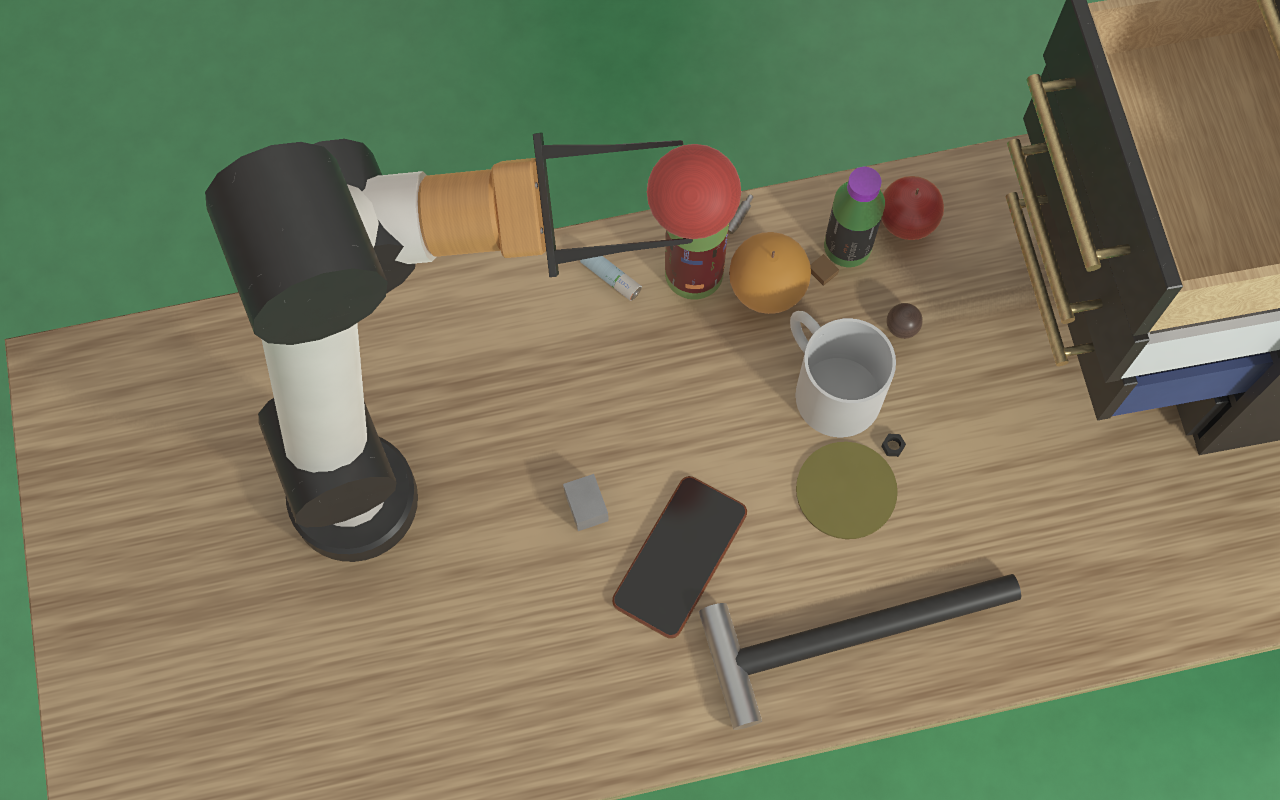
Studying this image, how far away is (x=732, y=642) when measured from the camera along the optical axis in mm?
1459

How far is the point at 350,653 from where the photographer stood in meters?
1.481

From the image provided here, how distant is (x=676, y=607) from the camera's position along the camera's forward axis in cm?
148.7

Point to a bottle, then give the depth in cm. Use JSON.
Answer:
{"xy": [855, 218], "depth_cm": 152.2}

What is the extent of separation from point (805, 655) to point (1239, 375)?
0.447 meters

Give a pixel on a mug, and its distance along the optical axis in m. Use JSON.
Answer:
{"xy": [842, 373], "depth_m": 1.571}

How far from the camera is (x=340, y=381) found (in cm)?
119.5

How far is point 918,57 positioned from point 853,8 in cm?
13.4

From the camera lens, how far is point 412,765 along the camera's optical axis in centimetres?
144.6

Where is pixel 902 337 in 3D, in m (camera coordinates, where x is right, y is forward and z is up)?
(0.253, 1.571, 0.060)

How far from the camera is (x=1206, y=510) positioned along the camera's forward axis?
1.526 meters

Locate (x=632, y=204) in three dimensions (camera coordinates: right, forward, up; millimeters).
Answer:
(-11, 2493, 299)

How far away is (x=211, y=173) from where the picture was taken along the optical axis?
2513mm

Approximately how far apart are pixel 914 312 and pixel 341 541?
1.906 feet

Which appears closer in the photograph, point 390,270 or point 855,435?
point 390,270

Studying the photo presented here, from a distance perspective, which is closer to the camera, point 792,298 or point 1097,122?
point 1097,122

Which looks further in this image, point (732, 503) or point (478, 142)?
point (478, 142)

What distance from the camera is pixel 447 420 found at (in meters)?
1.560

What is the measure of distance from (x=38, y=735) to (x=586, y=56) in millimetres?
1294
